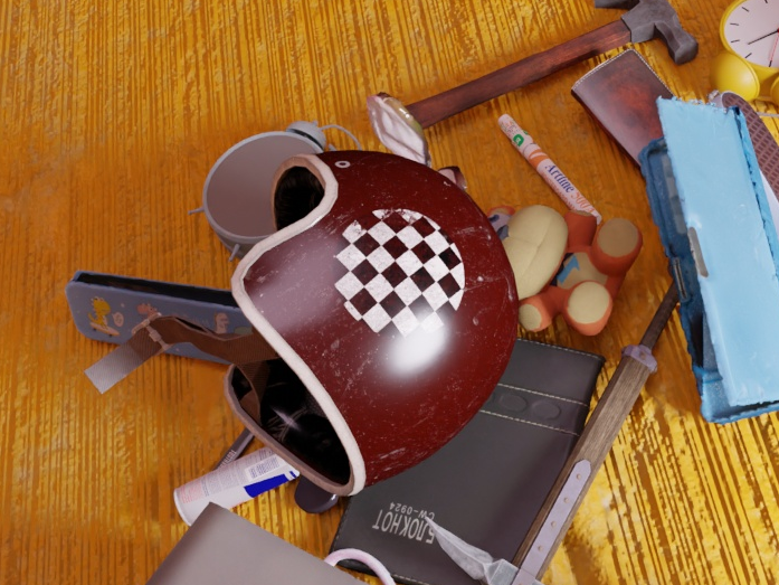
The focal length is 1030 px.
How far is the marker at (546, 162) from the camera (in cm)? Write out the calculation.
Edges: (502, 114), (598, 222)
Physical size across the view: about 13.0 cm
Size in pixels = sqrt((598 - 502)^2 + (222 - 114)^2) = 144 px
Distance from the camera = focal length * physical size / size in pixels = 1030 * 13.0 / 144 = 93.0 cm
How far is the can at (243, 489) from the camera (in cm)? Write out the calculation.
Edges: (177, 511), (285, 461)
Physical size across the view: about 9.3 cm
Size in pixels = sqrt((285 - 177)^2 + (511 - 461)^2) = 119 px
Distance from the camera = focal length * physical size / size in pixels = 1030 * 9.3 / 119 = 80.5 cm
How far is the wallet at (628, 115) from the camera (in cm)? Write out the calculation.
Edges: (597, 65), (661, 137)
Physical size across the view: about 8.5 cm
Size in pixels = sqrt((661 - 597)^2 + (137 - 65)^2) = 96 px
Distance from the camera = focal length * physical size / size in pixels = 1030 * 8.5 / 96 = 91.2 cm
